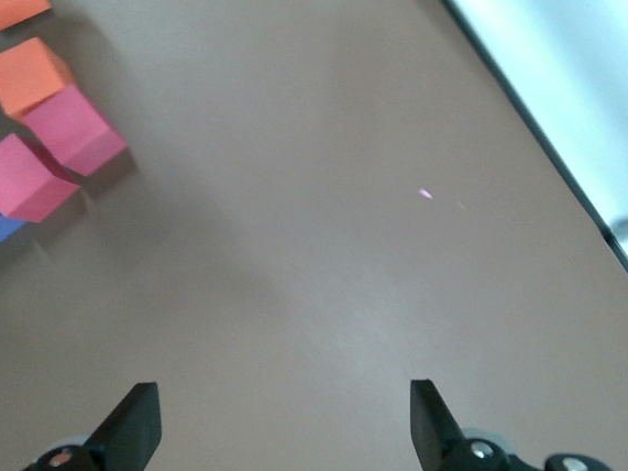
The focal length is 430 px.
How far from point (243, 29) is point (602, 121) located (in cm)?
41.6

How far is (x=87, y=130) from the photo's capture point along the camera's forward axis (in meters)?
0.421

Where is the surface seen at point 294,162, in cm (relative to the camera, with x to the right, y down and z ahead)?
(-2.3, -8.5, 49.4)

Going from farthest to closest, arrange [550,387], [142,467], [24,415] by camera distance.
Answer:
[550,387]
[24,415]
[142,467]

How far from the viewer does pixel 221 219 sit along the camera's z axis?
0.482 metres

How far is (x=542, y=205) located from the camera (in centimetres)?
51.7

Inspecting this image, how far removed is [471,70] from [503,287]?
0.268m

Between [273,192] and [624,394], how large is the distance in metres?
0.486

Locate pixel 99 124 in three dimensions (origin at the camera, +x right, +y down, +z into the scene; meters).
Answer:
(-0.215, -0.111, 0.422)

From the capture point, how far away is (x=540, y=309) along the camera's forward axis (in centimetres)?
50.8

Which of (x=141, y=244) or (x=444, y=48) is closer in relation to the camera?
(x=141, y=244)

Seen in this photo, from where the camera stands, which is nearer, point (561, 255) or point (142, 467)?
point (142, 467)

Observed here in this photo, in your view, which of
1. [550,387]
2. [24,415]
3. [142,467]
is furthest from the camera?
[550,387]

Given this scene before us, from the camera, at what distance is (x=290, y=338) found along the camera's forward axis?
1.577 ft

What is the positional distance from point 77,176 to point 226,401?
29.9 cm

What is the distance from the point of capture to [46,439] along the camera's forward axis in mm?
451

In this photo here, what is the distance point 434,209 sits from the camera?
50.5 cm

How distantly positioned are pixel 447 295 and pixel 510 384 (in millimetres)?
129

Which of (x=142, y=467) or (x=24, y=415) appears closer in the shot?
(x=142, y=467)

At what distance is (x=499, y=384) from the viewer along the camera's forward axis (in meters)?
0.498

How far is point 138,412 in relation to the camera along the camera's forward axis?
131 millimetres

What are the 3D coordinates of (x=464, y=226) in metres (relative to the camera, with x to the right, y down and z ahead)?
(0.179, -0.011, 0.507)

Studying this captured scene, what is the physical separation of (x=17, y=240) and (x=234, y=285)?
24.3cm
